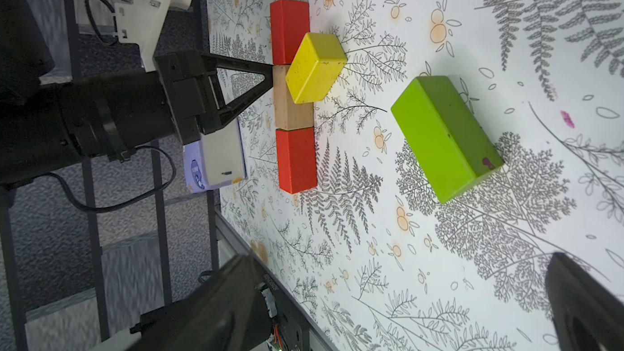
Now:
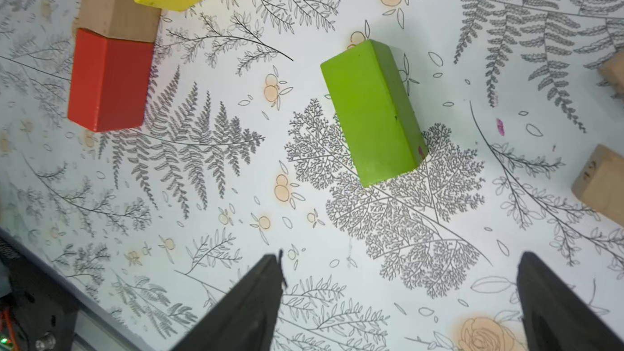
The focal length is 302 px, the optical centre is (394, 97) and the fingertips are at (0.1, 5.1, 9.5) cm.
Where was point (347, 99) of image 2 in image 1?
[413, 131]
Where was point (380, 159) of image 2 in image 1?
[446, 175]
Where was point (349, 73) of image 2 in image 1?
[409, 108]
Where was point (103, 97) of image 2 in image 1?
[291, 170]
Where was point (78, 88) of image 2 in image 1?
[281, 167]
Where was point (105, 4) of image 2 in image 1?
[283, 109]
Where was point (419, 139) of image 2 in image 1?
[490, 151]
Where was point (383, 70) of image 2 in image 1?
[432, 98]
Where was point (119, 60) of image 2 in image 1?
[296, 143]
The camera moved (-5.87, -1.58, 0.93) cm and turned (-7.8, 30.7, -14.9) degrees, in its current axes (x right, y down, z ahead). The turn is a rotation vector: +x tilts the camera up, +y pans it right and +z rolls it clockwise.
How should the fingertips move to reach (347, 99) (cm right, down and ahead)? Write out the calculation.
Same point in image 1: (413, 131)
Lens distortion: small
With the camera's turn undone = (413, 131) rotated by (7.8, -30.7, 14.9) degrees = (236, 72)
Parallax in x = 236 - 347 = -111 px
Pixels from centre = 236 - 394 = -158 px
Depth = (focal length * move right - pixels from centre * move ahead) / parallax = (302 * (-5.87) - (-158) * 0.93) / (-111) = (-1772.74 - (-146.94)) / (-111) = -1625.8 / (-111) = 14.6 cm
Right of the camera = (x - centre x) * depth / focal length = (347 - 394) * 14.6 / 302 = -2.3 cm
Down from the camera = (y - centre y) * depth / focal length = (99 - 97) * 14.6 / 302 = 0.1 cm
From the fingertips = (right, down, depth) - fingertips = (-2.3, 0.1, 14.6) - (0.1, 5.1, 9.5) = (-2.4, -5.0, 5.1) cm
If I closed now, would that point be between the fingertips? no
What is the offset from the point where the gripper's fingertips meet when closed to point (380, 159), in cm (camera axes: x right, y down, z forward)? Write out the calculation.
Same point in image 1: (446, 175)
Lens distortion: small
With the camera's turn undone = (446, 175) rotated by (7.8, -30.7, 14.9) degrees = (263, 125)
Parallax in x = 263 - 380 = -117 px
Pixels from centre = 263 - 394 = -131 px
Depth = (focal length * move right - pixels from centre * move ahead) / parallax = (302 * (-5.87) - (-131) * 0.93) / (-117) = (-1772.74 - (-121.83)) / (-117) = -1650.91 / (-117) = 14.1 cm
Right of the camera ≈ -0.7 cm
Down from the camera ≈ 2.7 cm
From the fingertips = (right, down, depth) - fingertips = (-0.7, 2.7, 14.1) - (0.1, 5.1, 9.5) = (-0.8, -2.4, 4.6) cm
If I closed now, would that point be between the fingertips? no
